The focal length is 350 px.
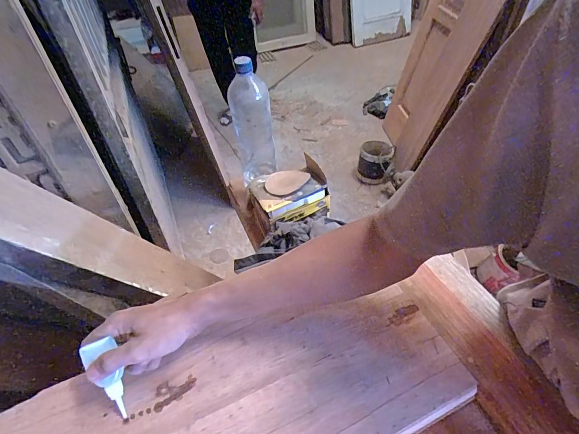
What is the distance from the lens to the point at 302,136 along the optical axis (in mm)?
2596

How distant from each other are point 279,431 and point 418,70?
245.4 centimetres

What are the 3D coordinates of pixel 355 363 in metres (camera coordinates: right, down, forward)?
(0.079, 0.173, 0.410)

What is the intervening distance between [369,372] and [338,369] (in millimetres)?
35

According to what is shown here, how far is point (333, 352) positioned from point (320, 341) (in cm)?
2.1

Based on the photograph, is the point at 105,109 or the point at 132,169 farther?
the point at 132,169

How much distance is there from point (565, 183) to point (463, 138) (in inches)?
3.00

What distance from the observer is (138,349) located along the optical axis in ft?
1.207

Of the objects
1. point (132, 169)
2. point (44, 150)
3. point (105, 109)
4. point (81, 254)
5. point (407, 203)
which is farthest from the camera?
point (132, 169)

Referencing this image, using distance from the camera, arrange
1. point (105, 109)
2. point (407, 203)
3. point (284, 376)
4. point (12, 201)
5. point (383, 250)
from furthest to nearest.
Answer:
point (105, 109)
point (12, 201)
point (284, 376)
point (383, 250)
point (407, 203)

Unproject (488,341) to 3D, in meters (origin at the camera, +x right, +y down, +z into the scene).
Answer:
(0.244, 0.152, 0.424)

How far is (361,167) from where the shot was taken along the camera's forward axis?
202.7 cm

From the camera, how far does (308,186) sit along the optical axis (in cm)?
66.8

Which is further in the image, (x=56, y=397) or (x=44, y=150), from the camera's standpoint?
(x=44, y=150)

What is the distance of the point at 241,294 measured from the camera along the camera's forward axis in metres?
0.399

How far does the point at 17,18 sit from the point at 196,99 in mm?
968

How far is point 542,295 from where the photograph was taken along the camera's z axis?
0.396 m

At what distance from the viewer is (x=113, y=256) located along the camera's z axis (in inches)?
25.58

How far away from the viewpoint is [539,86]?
0.696ft

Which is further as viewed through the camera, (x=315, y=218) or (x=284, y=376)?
(x=315, y=218)

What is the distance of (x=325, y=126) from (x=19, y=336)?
2.370 meters

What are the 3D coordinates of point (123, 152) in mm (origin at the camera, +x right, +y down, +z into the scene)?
(-409, -159, 856)

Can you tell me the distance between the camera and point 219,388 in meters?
0.396
